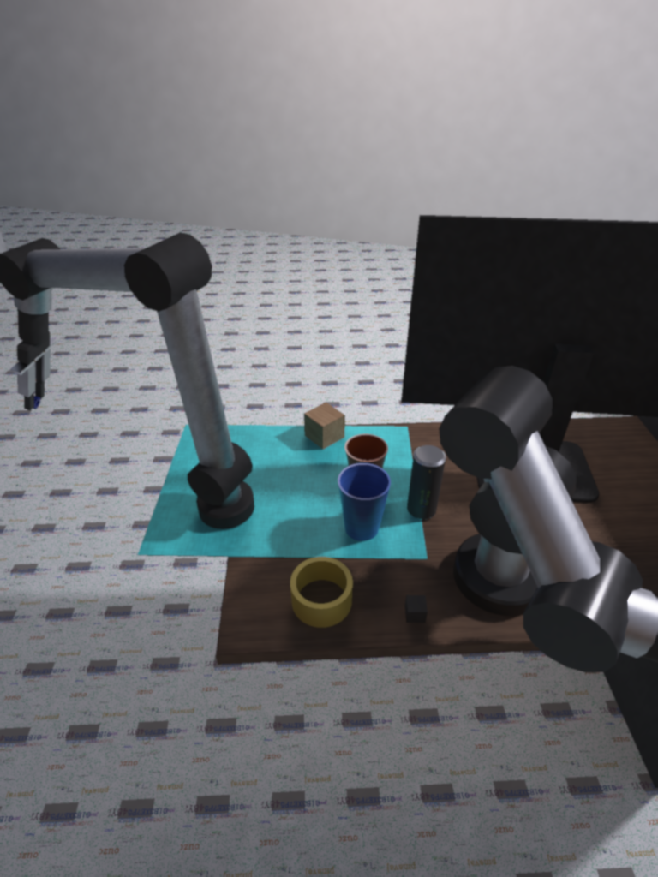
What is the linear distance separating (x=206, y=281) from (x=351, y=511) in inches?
16.22

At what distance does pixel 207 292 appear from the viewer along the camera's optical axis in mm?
3136

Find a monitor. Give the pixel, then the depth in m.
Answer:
[537, 316], 0.854 m

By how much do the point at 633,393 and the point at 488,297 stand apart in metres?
0.319

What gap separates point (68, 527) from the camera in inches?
68.75

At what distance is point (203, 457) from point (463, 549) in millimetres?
442

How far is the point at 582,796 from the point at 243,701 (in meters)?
0.777

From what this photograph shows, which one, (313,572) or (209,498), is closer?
(313,572)

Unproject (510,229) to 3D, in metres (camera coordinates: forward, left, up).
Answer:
(0.776, -0.261, 0.300)

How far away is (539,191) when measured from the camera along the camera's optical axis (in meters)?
3.272

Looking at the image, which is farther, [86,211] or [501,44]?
[86,211]

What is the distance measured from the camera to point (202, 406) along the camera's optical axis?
801 mm

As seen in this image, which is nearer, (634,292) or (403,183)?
(634,292)

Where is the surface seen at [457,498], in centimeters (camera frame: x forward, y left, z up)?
(99.6, -23.9, -11.2)

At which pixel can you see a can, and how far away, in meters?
[425, 481], 0.892 meters

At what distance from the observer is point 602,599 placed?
1.995ft

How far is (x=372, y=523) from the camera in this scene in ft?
2.908

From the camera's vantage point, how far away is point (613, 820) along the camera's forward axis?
111.9 centimetres

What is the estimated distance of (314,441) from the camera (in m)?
1.115
